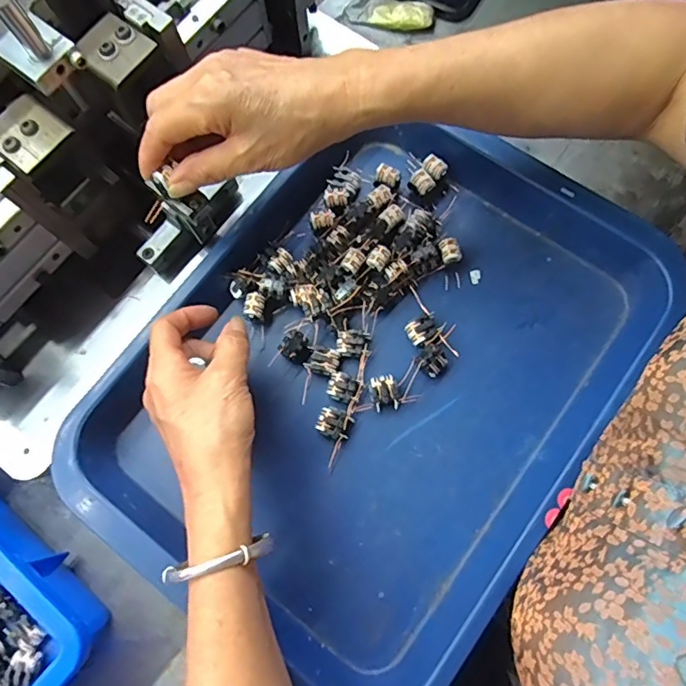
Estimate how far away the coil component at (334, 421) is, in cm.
36.0
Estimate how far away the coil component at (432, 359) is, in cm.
36.7
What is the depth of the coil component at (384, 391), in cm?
36.6
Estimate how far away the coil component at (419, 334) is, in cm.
37.6
